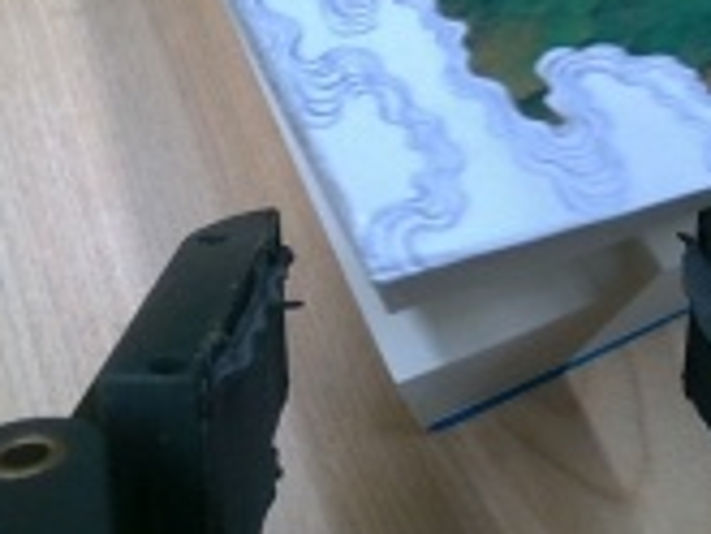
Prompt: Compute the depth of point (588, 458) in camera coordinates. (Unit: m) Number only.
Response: 0.125

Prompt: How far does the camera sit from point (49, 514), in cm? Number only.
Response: 6.1

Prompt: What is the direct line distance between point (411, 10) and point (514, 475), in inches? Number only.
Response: 2.5

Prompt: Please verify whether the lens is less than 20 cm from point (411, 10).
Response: yes

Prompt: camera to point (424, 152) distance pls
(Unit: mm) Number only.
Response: 93

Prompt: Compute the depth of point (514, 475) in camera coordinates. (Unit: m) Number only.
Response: 0.125

